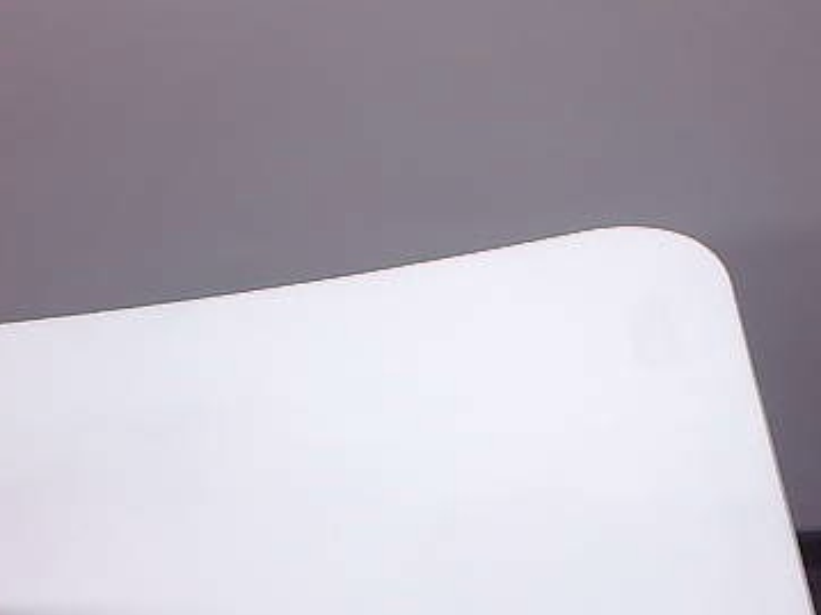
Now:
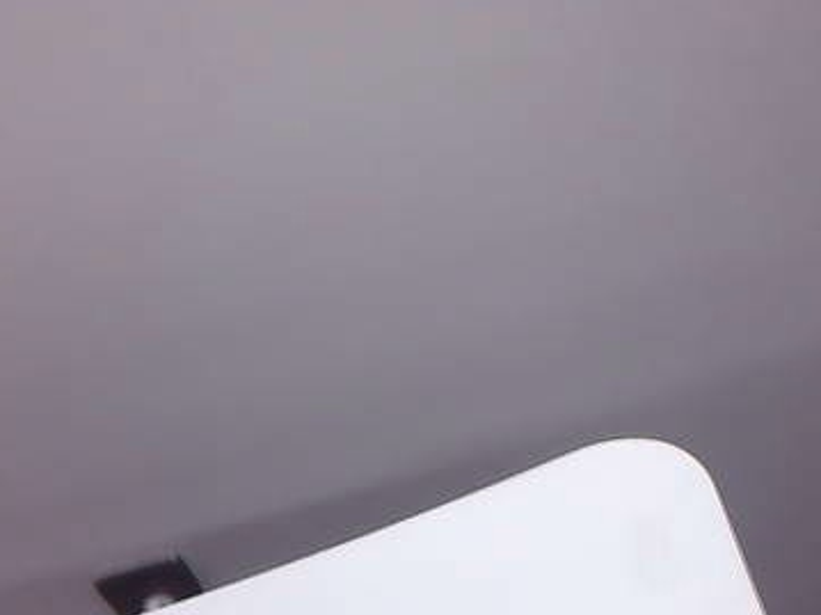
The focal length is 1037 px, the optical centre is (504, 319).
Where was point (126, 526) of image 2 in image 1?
[94, 280]
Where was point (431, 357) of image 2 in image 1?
[438, 158]
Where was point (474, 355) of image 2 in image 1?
[483, 164]
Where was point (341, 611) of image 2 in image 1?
[305, 338]
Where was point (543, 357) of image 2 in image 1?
[554, 181]
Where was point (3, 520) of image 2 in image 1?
out of view
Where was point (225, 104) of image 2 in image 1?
out of view
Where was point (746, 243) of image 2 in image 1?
[792, 95]
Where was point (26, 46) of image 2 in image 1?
out of view
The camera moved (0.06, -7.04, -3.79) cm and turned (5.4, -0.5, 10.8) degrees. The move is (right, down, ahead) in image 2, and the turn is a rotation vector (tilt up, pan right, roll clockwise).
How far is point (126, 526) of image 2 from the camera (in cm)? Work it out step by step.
In image 1: (94, 280)
Lens distortion: small
Corrected for the turn = (94, 280) rotated by (-5.4, 0.5, -10.8) degrees = (112, 454)
Disparity in y = 454 - 526 = -72 px
Pixels from centre = 454 - 319 = 135 px
Depth = (focal length * move down - pixels from centre * move ahead) / disparity = (1037 * (-7.04) - 135 * (-3.79)) / (-72) = (-7300.48 - (-511.65)) / (-72) = -6788.83 / (-72) = 94.3 cm
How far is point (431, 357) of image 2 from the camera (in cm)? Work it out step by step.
In image 1: (438, 158)
Lens distortion: small
Corrected for the turn = (438, 158) rotated by (-5.4, 0.5, -10.8) degrees = (428, 271)
Disparity in y = 271 - 357 = -86 px
Pixels from centre = 271 - 319 = -48 px
Depth = (focal length * move down - pixels from centre * move ahead) / disparity = (1037 * (-7.04) - (-48) * (-3.79)) / (-86) = (-7300.48 - 181.92) / (-86) = -7482.4 / (-86) = 87.0 cm
